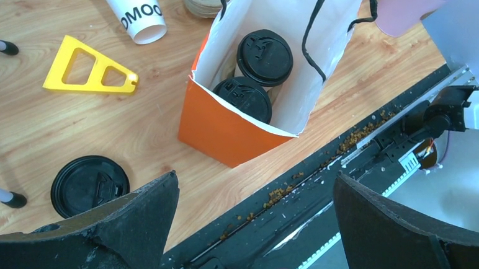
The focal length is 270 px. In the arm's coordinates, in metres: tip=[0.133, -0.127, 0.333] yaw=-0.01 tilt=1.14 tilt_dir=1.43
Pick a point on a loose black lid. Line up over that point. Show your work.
Loose black lid: pixel (89, 185)
Spot straight below the gripper: (201, 198)
Gap right in the image: about -0.159 m
Gap up in the image: about 0.011 m
Image right, in the arm's axes = (cos(yaw), sin(yaw)) = (cos(-0.01), sin(-0.01)) = (1.000, -0.010)
Image up, in the arm's axes = (-sin(yaw), cos(yaw)) = (0.010, 1.000)
Move = gap right * image right + gap up * image up = -0.159 * (1.000, -0.010) + 0.011 * (0.010, 1.000) = (-0.159, 0.013) m
Target = tip + move = (0.133, -0.127) + (-0.159, 0.013) = (-0.026, -0.114) m
Distance to move = sqrt((-0.159)^2 + 0.013^2) = 0.160 m
Lined up already (within 0.02 m)? 0.160 >= 0.02, so no
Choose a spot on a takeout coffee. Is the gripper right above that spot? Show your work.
Takeout coffee: pixel (265, 56)
Spot straight below the gripper: (201, 198)
Gap right in the image: about 0.070 m
Gap up in the image: about 0.206 m
Image right, in the arm's axes = (cos(yaw), sin(yaw)) = (cos(-0.01), sin(-0.01)) = (1.000, -0.010)
Image up, in the arm's axes = (-sin(yaw), cos(yaw)) = (0.010, 1.000)
Move = gap right * image right + gap up * image up = 0.070 * (1.000, -0.010) + 0.206 * (0.010, 1.000) = (0.072, 0.205) m
Target = tip + move = (0.133, -0.127) + (0.072, 0.205) = (0.205, 0.078) m
Distance to move = sqrt(0.072^2 + 0.205^2) = 0.217 m
Lined up (within 0.02 m)? 0.217 >= 0.02, so no
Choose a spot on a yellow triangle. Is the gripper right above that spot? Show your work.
Yellow triangle: pixel (89, 72)
Spot straight below the gripper: (201, 198)
Gap right in the image: about -0.197 m
Gap up in the image: about 0.200 m
Image right, in the arm's axes = (cos(yaw), sin(yaw)) = (cos(-0.01), sin(-0.01)) = (1.000, -0.010)
Image up, in the arm's axes = (-sin(yaw), cos(yaw)) = (0.010, 1.000)
Move = gap right * image right + gap up * image up = -0.197 * (1.000, -0.010) + 0.200 * (0.010, 1.000) = (-0.195, 0.202) m
Target = tip + move = (0.133, -0.127) + (-0.195, 0.202) = (-0.062, 0.075) m
Distance to move = sqrt((-0.195)^2 + 0.202^2) = 0.281 m
Lined up (within 0.02 m)? 0.281 >= 0.02, so no
